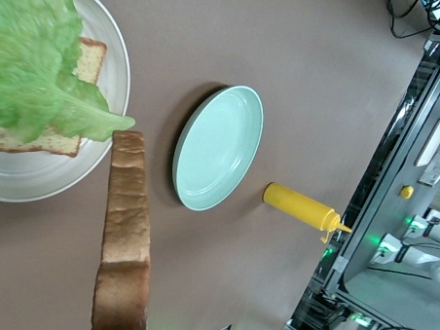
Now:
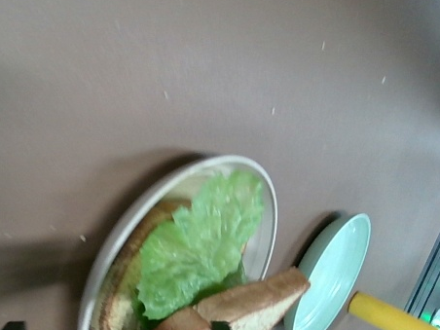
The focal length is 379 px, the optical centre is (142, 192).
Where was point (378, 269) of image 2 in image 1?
[296, 165]
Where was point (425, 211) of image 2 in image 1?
[353, 119]
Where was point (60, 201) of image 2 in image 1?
out of view
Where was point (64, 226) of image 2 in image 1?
out of view
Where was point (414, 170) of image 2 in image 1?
[327, 67]
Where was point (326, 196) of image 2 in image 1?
[209, 64]
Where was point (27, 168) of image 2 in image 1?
out of view
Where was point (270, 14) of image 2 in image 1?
out of view
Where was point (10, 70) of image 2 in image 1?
out of view
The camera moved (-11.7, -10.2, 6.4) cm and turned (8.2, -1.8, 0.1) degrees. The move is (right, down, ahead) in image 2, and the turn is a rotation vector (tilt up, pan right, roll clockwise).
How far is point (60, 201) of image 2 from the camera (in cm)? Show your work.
In image 1: out of view, so can't triangulate
Estimated depth ≈ 20.6 cm
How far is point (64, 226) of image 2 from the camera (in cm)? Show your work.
In image 1: out of view, so can't triangulate
Estimated depth ≈ 21.3 cm
